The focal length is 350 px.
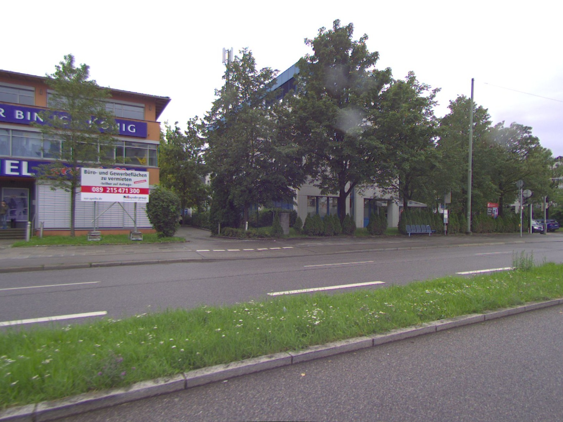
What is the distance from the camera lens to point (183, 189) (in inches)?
1477

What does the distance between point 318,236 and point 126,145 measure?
1470cm

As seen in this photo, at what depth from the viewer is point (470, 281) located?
6.31 metres

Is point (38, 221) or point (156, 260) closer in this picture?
point (156, 260)

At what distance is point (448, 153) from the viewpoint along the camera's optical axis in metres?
26.1

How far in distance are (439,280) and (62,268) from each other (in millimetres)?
10165

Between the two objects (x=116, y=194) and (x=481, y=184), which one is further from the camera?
(x=481, y=184)

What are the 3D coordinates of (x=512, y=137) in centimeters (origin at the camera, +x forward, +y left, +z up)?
(3264, -2164, 658)

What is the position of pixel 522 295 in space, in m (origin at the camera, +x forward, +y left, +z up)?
(5.73, -3.96, -1.33)

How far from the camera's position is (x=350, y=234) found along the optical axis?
22771mm

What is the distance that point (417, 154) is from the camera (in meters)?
20.9

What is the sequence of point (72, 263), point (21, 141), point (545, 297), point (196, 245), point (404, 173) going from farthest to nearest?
point (404, 173) → point (21, 141) → point (196, 245) → point (72, 263) → point (545, 297)

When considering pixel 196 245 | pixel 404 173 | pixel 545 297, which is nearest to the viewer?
pixel 545 297

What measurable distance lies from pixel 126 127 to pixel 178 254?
48.7ft

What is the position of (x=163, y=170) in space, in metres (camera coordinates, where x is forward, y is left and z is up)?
(38.38, 13.16, 4.36)

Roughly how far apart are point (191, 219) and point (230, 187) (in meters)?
18.2

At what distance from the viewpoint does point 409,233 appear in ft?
82.7

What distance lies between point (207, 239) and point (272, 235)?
4.20m

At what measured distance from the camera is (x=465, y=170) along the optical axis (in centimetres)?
2996

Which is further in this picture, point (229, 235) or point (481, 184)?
point (481, 184)

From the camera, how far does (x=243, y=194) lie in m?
20.7

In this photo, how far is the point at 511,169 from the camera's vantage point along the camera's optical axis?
30.8 m

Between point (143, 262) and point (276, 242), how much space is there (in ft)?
24.5
